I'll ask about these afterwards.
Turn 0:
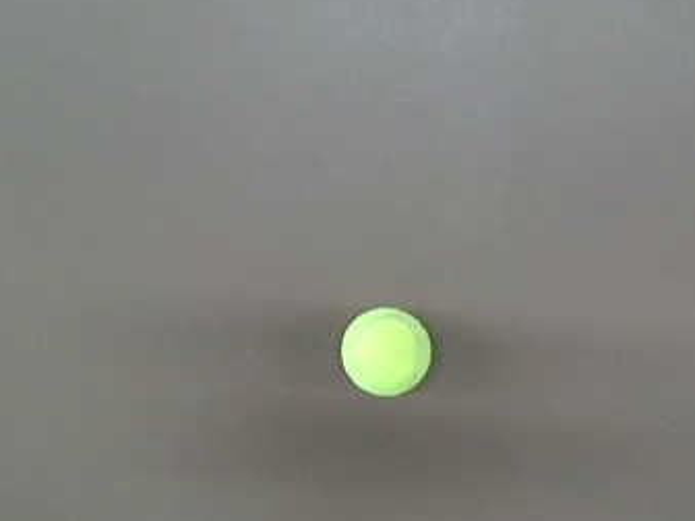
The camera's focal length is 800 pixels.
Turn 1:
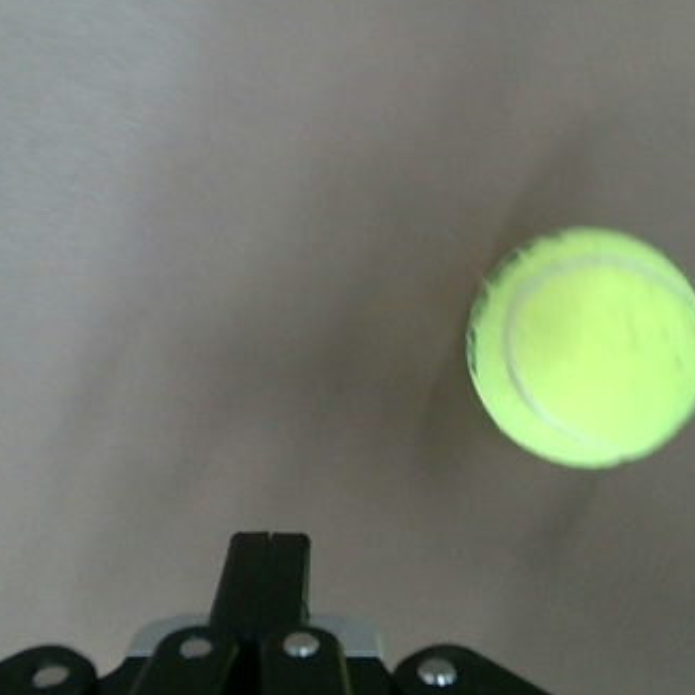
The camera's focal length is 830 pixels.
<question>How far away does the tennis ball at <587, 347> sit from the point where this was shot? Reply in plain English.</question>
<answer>Its depth is about 207 mm.</answer>
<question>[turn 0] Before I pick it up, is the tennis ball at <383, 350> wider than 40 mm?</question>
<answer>Yes.</answer>
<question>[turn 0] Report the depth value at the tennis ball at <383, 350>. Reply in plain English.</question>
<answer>Around 571 mm.</answer>
